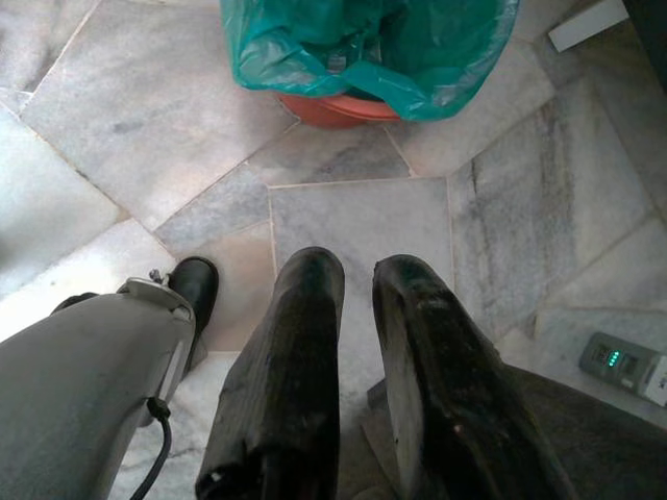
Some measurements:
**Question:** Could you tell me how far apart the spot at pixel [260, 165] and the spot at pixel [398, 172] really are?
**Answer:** ~21.6 cm

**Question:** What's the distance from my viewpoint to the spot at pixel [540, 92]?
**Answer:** Approximately 68.8 cm.

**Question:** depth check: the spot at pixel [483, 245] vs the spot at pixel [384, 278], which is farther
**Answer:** Probably the spot at pixel [483, 245].

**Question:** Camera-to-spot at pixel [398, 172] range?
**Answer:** Estimated at 65.4 cm.

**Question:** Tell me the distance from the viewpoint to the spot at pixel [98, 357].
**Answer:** It's roughly 18.4 cm from the lens.

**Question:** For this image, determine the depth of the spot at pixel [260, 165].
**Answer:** The camera is 62.1 cm from the spot at pixel [260, 165].

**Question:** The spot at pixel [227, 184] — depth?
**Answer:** I'd estimate 61.7 cm.

